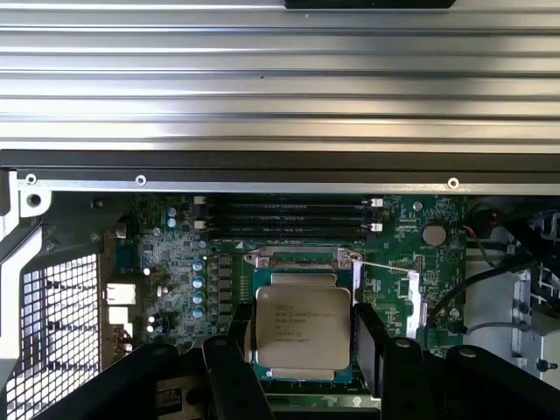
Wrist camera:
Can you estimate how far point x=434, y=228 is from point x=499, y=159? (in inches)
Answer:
About 6.2 in.
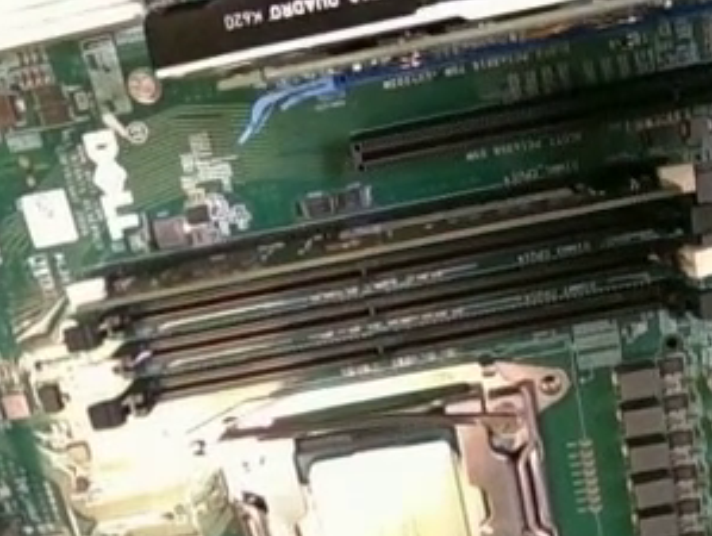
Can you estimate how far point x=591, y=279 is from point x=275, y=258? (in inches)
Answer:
About 3.1 in.
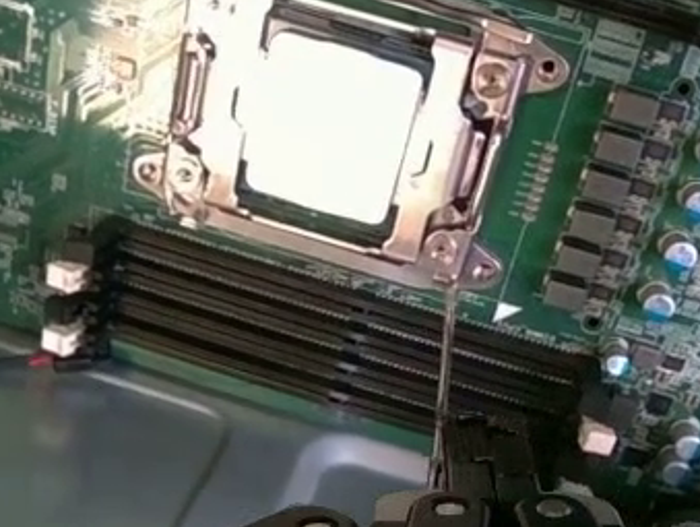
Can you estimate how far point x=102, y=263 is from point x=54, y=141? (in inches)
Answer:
About 1.4 in.
